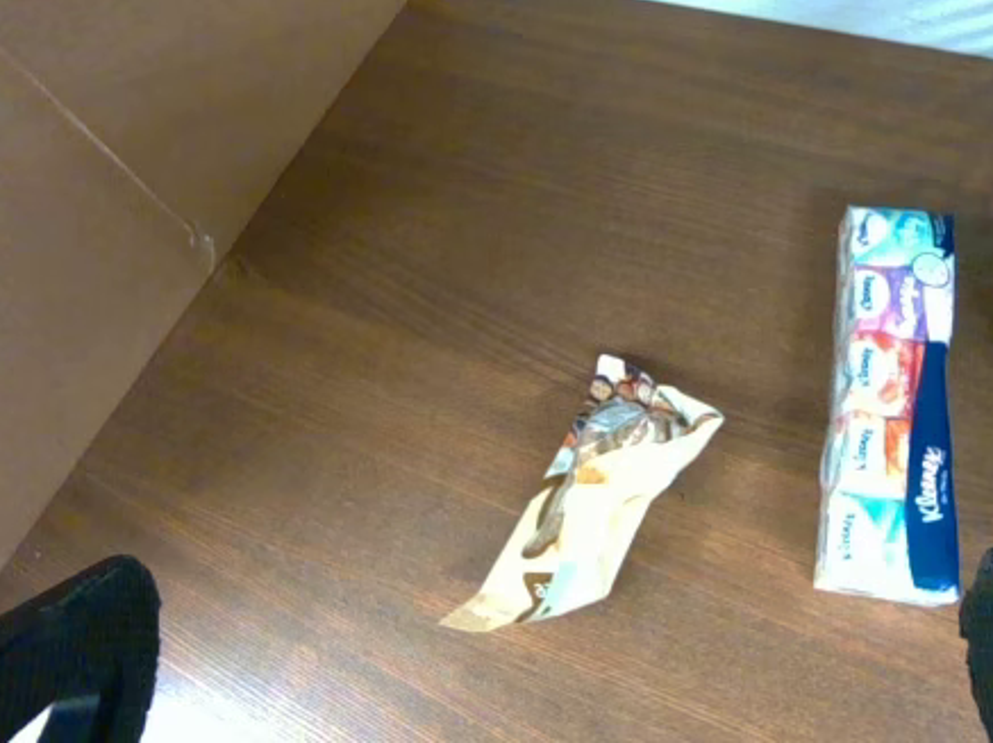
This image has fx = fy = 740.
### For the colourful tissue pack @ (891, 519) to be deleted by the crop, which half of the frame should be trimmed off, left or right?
right

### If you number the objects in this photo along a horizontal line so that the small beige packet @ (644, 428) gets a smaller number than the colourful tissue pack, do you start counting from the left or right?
left

